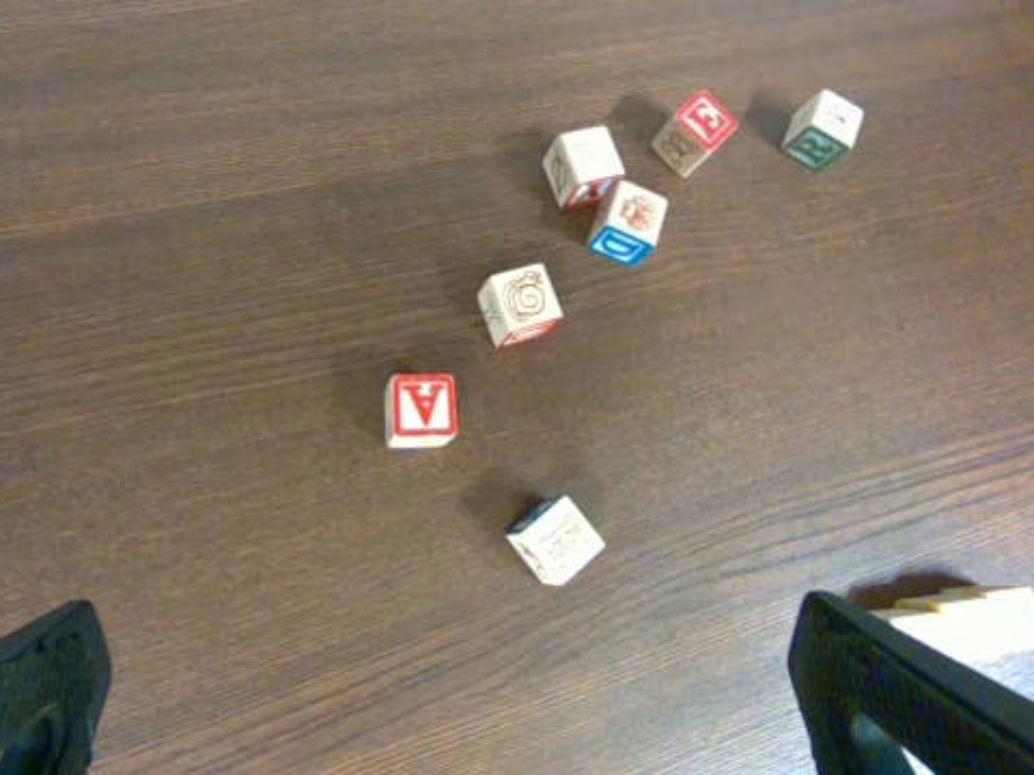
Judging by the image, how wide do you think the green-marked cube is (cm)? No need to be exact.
4 cm

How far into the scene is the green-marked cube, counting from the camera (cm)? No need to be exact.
42 cm

